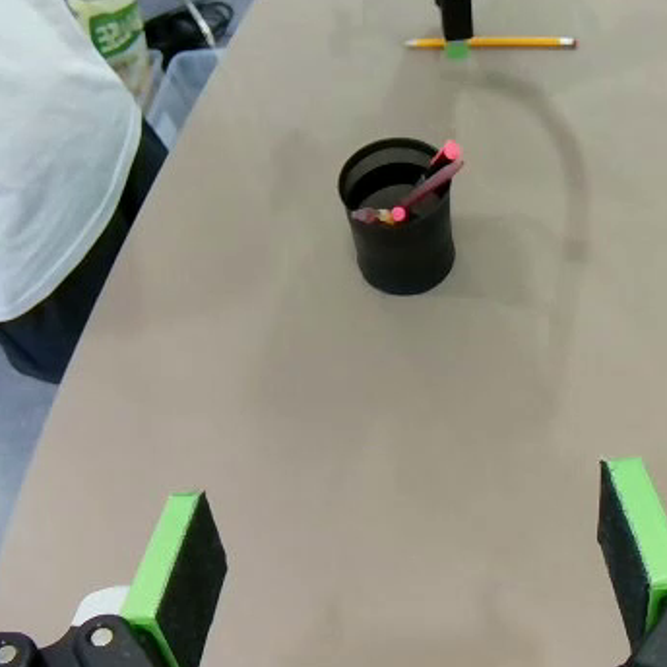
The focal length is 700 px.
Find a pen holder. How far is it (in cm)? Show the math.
Location: (408, 254)
Opposite edges: (382, 142), (422, 292)
Size in the image = √((422 - 382)² + (292 - 142)²) = 155 px
Real size ≈ 12.4 cm
Depth = focal length × real size / size in the image = 700 × 12.4 / 155 = 56.0 cm
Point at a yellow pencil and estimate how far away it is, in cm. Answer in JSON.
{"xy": [425, 41], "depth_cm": 72.2}
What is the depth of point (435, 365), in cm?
54.2
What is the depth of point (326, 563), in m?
0.475
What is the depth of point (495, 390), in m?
0.528
